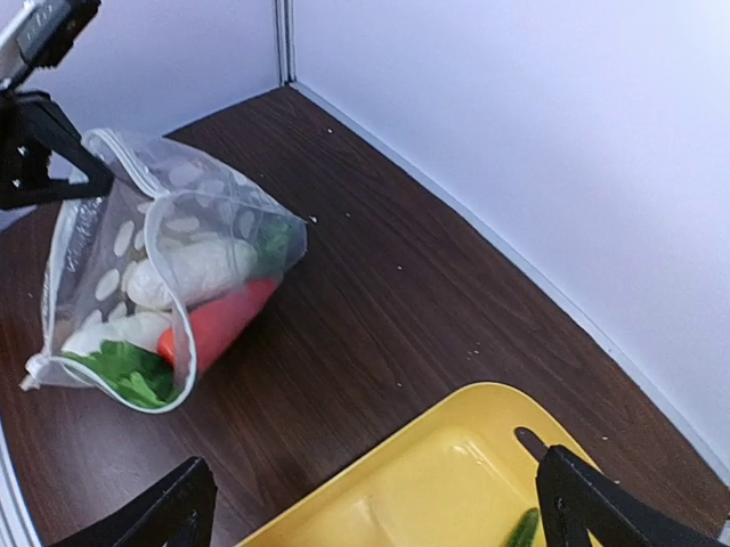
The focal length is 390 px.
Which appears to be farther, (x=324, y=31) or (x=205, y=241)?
(x=324, y=31)

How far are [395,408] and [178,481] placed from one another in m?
0.339

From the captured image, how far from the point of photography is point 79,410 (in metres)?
0.344

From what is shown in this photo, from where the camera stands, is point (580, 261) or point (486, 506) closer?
point (486, 506)

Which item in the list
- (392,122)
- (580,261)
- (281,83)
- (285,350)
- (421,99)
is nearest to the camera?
(285,350)

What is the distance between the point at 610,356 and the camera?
45.4cm

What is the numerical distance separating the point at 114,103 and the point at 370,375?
2.088ft

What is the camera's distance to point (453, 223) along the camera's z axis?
548 mm

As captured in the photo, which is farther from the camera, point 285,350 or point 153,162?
point 285,350

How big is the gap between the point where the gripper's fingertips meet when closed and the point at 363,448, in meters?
0.301

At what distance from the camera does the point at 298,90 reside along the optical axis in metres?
0.730

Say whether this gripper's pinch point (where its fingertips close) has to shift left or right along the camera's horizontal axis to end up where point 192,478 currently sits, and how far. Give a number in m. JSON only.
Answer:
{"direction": "left", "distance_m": 0.046}

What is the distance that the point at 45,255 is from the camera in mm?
459

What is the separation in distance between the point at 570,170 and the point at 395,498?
16.20 inches

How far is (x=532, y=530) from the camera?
29.9 centimetres

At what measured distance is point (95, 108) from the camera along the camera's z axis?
1.723 ft

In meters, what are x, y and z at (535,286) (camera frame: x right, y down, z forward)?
(0.224, 0.021, 0.494)

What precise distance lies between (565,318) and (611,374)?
3.97 inches

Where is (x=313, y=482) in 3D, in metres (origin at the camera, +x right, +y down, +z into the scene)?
(-0.057, 0.209, 0.340)

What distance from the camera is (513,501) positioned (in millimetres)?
334

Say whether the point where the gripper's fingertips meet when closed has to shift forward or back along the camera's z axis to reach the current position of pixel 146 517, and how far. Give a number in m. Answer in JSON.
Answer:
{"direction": "back", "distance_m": 0.033}

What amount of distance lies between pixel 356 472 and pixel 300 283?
25.4 cm

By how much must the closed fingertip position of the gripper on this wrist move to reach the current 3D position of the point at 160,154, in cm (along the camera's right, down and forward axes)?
(-13.9, -13.1, 12.7)

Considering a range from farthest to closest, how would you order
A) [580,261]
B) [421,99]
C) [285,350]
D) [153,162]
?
[421,99], [580,261], [285,350], [153,162]

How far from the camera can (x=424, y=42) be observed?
47.4 centimetres

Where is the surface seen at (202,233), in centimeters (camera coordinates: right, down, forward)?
(-11.5, -2.6, 24.6)

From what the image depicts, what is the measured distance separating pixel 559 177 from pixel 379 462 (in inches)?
14.87
